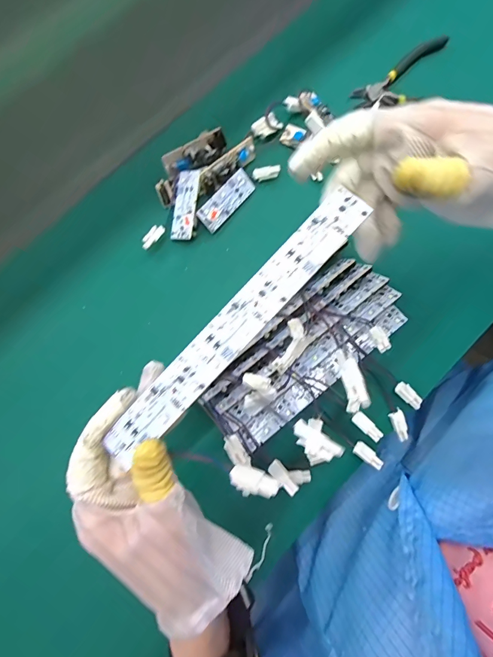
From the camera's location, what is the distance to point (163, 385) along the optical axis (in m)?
0.20

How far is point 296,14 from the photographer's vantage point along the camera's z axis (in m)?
0.44

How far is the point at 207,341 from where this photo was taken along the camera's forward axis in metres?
0.20

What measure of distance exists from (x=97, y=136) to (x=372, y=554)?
22.22 inches

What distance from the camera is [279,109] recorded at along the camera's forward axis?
38.4 centimetres

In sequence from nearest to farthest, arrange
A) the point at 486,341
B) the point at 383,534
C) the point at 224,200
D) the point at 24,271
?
the point at 383,534 < the point at 224,200 < the point at 24,271 < the point at 486,341

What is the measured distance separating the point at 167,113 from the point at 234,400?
0.40m

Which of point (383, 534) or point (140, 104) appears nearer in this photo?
point (383, 534)

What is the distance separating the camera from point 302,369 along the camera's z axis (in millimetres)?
324

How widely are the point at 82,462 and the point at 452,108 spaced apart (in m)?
0.28

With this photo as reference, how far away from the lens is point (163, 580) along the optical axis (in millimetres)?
200

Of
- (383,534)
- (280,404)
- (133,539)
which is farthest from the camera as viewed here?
(280,404)

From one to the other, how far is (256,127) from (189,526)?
35.8 centimetres

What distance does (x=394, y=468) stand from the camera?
13.81 inches

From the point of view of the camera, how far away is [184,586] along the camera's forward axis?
0.665 feet

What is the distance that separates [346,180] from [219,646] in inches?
11.89

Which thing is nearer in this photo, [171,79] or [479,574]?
[479,574]

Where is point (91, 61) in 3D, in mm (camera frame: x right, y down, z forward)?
(-197, -339, 475)

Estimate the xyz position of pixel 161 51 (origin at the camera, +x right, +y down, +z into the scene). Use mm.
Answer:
(-106, -344, 464)

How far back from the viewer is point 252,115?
46.5 centimetres

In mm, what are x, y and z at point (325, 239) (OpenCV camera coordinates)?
(43, -49, 205)

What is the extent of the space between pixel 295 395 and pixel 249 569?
138 mm

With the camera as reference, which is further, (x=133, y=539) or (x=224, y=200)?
(x=224, y=200)
